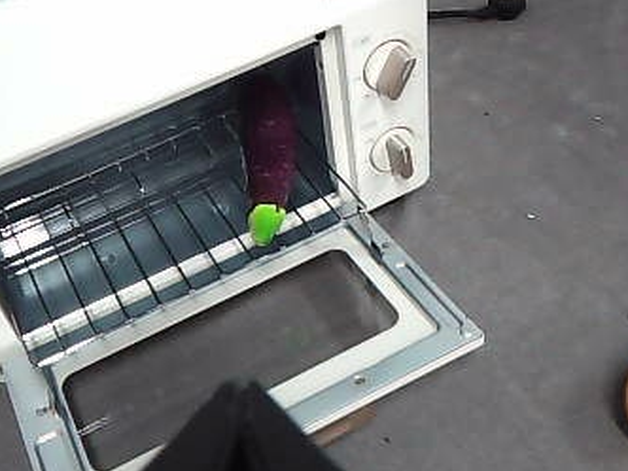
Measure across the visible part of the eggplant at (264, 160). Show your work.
Real span ≈ 3.6 cm
Opposite edges: (245, 161), (296, 159)
Span in pixels = √((296 - 245)² + (161 - 159)²) = 51 px
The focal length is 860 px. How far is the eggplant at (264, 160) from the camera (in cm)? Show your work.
Distance from the camera = focal length · real span / span in pixels = 860 · 3.6 / 51 = 60.7 cm
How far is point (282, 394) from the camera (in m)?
0.543
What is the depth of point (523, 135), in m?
0.729
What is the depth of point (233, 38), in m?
0.537
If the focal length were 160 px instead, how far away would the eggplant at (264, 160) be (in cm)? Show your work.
Distance from the camera = focal length · real span / span in pixels = 160 · 3.6 / 51 = 11.3 cm
